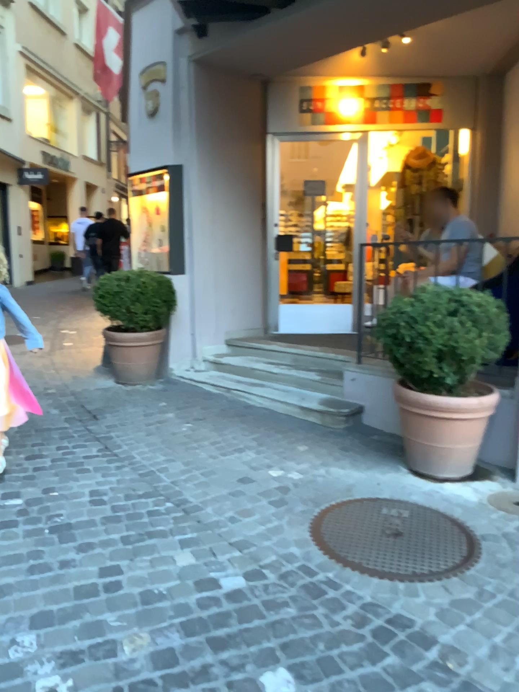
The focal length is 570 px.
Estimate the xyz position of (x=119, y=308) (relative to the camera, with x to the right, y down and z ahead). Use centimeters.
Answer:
(-117, -25, 477)

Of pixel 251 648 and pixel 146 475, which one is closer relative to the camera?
pixel 251 648

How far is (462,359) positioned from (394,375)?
16.0 inches

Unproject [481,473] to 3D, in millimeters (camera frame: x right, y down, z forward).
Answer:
(1250, 755, 3197)

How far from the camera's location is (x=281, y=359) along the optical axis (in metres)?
4.78

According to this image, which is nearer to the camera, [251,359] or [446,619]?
[446,619]

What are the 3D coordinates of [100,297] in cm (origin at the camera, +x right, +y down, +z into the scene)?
(-133, -35, 480)

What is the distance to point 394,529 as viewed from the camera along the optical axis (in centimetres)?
254

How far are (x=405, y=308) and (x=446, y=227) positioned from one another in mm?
2064

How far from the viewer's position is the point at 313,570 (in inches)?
87.1

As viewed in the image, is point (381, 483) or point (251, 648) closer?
point (251, 648)

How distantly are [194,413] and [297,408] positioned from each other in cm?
76

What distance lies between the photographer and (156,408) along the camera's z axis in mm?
4309

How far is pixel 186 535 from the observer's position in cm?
244

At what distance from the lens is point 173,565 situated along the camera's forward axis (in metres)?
2.21

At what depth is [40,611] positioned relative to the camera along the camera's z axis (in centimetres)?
191

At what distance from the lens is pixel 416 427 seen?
10.1ft

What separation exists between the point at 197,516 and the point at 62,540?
1.94 feet

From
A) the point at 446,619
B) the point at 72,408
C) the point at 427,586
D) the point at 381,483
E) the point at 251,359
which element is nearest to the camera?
the point at 446,619

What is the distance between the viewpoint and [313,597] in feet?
6.68

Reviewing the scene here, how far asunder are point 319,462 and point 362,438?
534mm

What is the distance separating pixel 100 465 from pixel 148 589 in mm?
1254

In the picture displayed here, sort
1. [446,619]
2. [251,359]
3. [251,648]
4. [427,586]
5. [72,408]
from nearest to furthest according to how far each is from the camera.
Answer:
1. [251,648]
2. [446,619]
3. [427,586]
4. [72,408]
5. [251,359]
